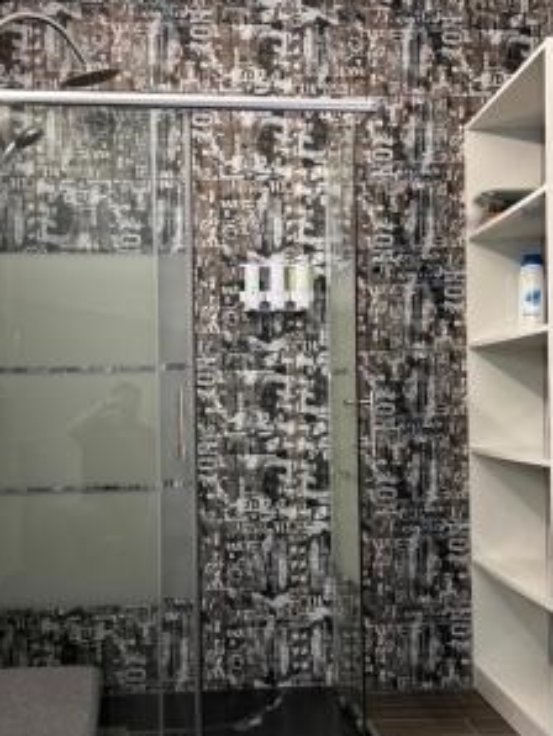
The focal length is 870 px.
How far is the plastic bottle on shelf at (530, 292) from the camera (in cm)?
290.6
